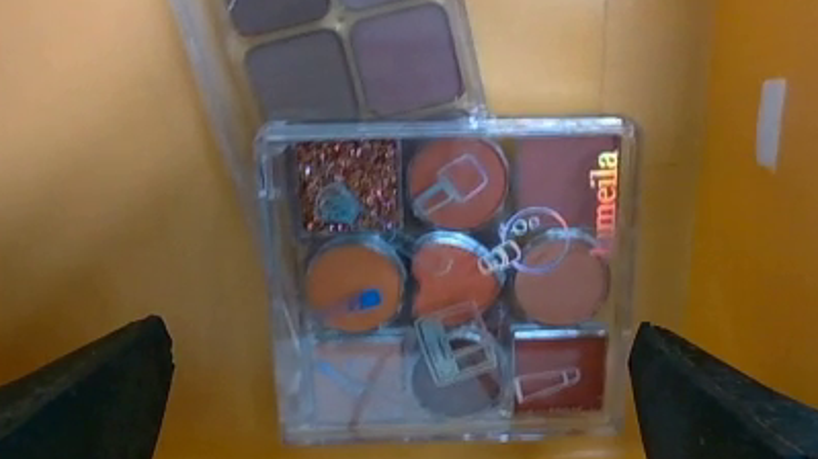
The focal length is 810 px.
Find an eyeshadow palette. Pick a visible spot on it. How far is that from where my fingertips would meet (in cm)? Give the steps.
Where the fingertips would meet: at (399, 341), depth ≈ 14.9 cm
Eyeshadow palette: at (454, 259), depth ≈ 16.7 cm
Ahead = object depth − fingertip depth = 16.7 − 14.9 = 1.8 cm
Right of the fingertips ≈ 1.0 cm
Down from the fingertips ≈ -1.5 cm
Distance = √(ahead² + right² + down²) = √(1.8² + 1.0² + (-1.5)²) = 2.5 cm
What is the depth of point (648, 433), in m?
0.140
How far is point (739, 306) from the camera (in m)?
0.150
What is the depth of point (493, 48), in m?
0.162
